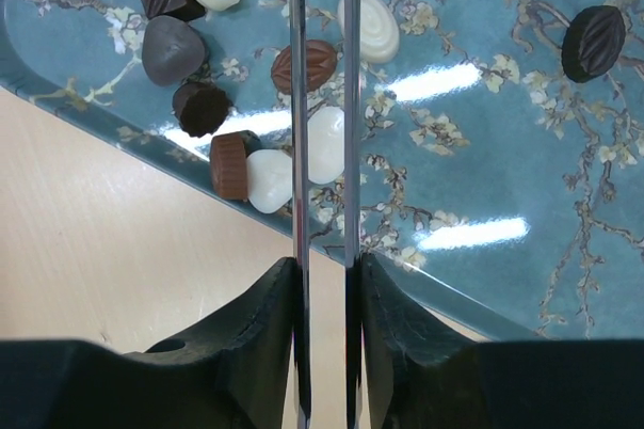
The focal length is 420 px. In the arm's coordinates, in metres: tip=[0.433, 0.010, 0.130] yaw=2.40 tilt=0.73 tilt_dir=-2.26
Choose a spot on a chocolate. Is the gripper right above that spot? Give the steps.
Chocolate: pixel (174, 50)
Going straight down, the gripper lands at: (342, 220)
Gap right in the image ≈ -0.080 m
Gap up in the image ≈ 0.089 m
Image right, in the arm's axes = (cos(yaw), sin(yaw)) = (cos(2.40), sin(2.40)) = (-0.737, 0.675)
Image up, in the arm's axes = (-sin(yaw), cos(yaw)) = (-0.675, -0.737)
Move = gap right × image right + gap up × image up = -0.080 × (-0.737, 0.675) + 0.089 × (-0.675, -0.737) = (-0.001, -0.120) m
Target = tip + move = (0.433, 0.010) + (-0.001, -0.120) = (0.432, -0.110) m
Distance to move = √((-0.001)² + (-0.120)²) = 0.120 m
Lined up (within 0.02 m)? 0.120 ≥ 0.02, so no
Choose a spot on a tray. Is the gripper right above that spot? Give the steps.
Tray: pixel (522, 187)
Going straight down, the gripper lands at: (342, 220)
Gap right in the image ≈ 0.101 m
Gap up in the image ≈ 0.019 m
Image right, in the arm's axes = (cos(yaw), sin(yaw)) = (cos(2.40), sin(2.40)) = (-0.737, 0.675)
Image up, in the arm's axes = (-sin(yaw), cos(yaw)) = (-0.675, -0.737)
Move = gap right × image right + gap up × image up = 0.101 × (-0.737, 0.675) + 0.019 × (-0.675, -0.737) = (-0.087, 0.054) m
Target = tip + move = (0.433, 0.010) + (-0.087, 0.054) = (0.346, 0.064) m
Distance to move = √((-0.087)² + 0.054²) = 0.102 m
Lined up (within 0.02 m)? 0.102 ≥ 0.02, so no
